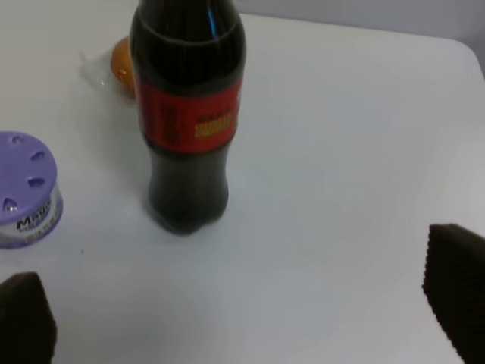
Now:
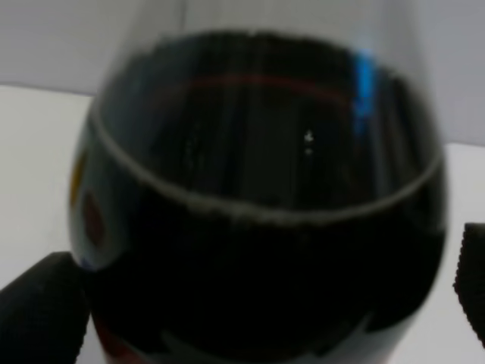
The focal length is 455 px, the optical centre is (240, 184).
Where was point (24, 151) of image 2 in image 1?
[87, 42]
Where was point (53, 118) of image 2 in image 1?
[102, 17]
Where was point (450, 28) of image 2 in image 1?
out of view
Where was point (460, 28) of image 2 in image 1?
out of view
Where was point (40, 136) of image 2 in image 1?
[96, 31]
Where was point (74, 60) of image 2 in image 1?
out of view
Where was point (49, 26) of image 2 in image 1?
out of view
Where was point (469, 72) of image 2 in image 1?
out of view
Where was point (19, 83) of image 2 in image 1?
out of view
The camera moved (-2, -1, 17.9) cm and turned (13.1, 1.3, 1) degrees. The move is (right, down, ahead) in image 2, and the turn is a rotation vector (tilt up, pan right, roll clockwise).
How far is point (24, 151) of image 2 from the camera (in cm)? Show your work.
Match in image 1: (87, 42)
Lens distortion: small
Corrected for the turn = (87, 42) rotated by (-13.1, -1.3, -1) degrees = (81, 152)
Shift in x = 81 − 24 = 57 px
Pixels from centre = 81 − 240 = -159 px
Depth = (focal length × move right − pixels from centre × move ahead) ÷ shift = (455 × (-2) − (-159) × 17.9) ÷ 57 = (-910 − (-2846.1)) ÷ 57 = 1936.1 ÷ 57 = 34.0 cm
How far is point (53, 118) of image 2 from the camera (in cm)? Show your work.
Match in image 1: (102, 17)
Lens distortion: small
Corrected for the turn = (102, 17) rotated by (-13.1, -1.3, -1) degrees = (96, 129)
Shift in x = 96 − 53 = 43 px
Pixels from centre = 96 − 240 = -144 px
Depth = (focal length × move right − pixels from centre × move ahead) ÷ shift = (455 × (-2) − (-144) × 17.9) ÷ 43 = (-910 − (-2577.6)) ÷ 43 = 1667.6 ÷ 43 = 38.8 cm
